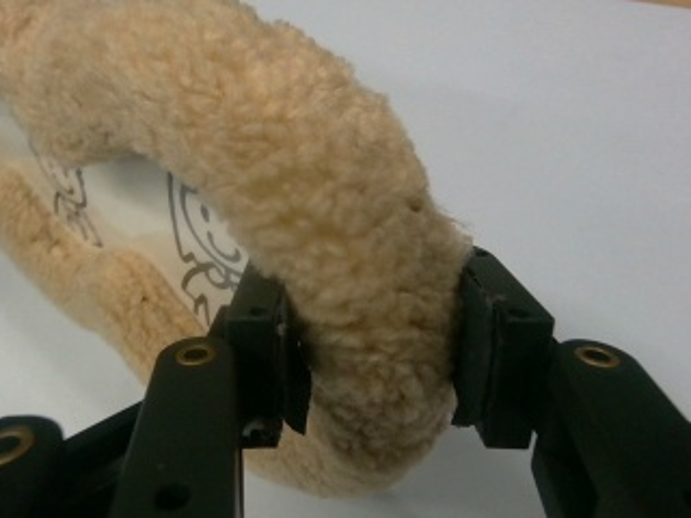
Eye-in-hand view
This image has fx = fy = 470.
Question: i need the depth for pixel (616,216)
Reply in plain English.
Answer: The estimated depth of pixel (616,216) from the camera is 0.203 meters.

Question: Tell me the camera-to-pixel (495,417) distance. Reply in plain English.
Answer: Pixel (495,417) is at a depth of 0.077 meters.

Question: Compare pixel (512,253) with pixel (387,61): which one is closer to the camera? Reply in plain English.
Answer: Between pixel (512,253) and pixel (387,61), the one that comes first in depth is pixel (512,253).

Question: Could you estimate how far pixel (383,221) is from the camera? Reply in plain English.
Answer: The distance from the camera to pixel (383,221) is 0.077 meters.

